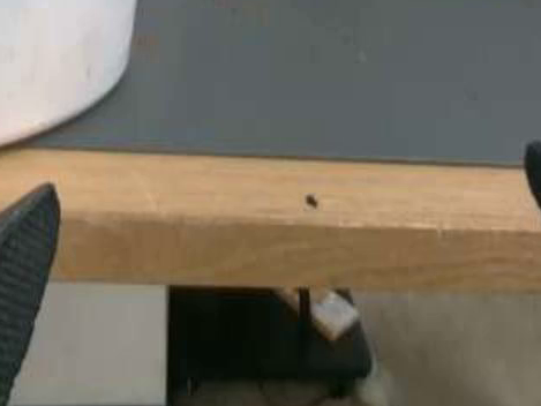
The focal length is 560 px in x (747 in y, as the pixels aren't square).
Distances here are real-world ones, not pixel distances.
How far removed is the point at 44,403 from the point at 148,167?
993mm

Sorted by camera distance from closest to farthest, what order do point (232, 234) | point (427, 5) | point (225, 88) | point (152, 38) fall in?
point (232, 234), point (225, 88), point (152, 38), point (427, 5)

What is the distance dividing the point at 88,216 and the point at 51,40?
53mm

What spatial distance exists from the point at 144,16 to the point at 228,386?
94.9 centimetres

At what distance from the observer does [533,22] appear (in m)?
0.448

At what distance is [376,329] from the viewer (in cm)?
141.6

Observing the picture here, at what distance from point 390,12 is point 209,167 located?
10.48 inches

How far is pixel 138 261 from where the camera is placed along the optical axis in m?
0.195

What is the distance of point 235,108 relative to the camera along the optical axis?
10.23 inches

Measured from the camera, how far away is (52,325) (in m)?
1.019

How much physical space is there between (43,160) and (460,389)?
125.3 cm

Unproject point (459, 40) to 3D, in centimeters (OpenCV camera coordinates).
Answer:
(12.9, -8.4, 38.5)

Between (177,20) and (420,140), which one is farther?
(177,20)

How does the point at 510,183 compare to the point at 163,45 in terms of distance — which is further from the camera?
the point at 163,45

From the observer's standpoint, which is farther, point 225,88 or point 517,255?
point 225,88

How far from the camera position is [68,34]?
8.09 inches

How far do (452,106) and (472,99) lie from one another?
1.9 cm

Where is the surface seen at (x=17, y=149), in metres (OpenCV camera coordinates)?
(-0.098, -0.016, 0.211)

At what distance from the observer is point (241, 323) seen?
4.218 feet

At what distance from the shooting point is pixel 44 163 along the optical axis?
0.207 m

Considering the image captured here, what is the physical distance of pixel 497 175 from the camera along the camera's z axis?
23.5cm

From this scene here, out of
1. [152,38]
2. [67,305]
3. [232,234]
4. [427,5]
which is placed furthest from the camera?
[67,305]

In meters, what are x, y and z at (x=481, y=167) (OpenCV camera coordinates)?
(0.088, -0.012, 0.239)
